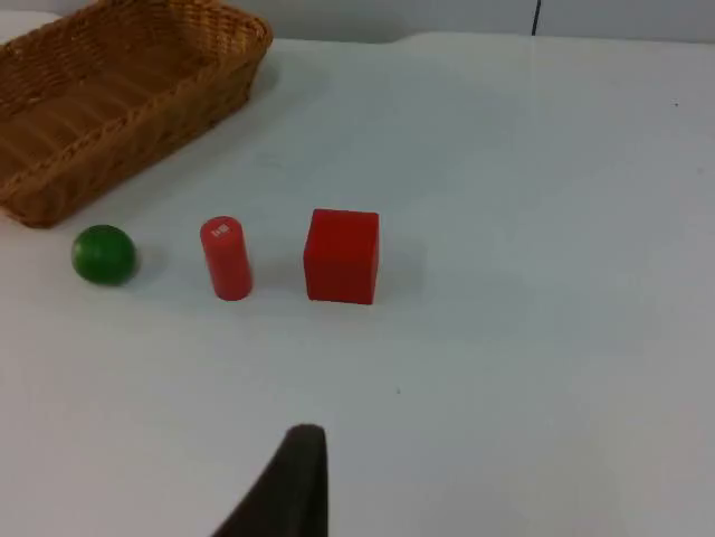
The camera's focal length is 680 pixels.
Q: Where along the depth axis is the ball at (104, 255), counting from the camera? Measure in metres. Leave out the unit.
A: 0.484
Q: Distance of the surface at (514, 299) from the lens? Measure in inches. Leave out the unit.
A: 19.4
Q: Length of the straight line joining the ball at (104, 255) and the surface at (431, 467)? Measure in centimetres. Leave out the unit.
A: 26.9
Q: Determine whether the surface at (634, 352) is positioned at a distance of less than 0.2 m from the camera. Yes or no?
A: no
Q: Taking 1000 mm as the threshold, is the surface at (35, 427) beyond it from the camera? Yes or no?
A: no
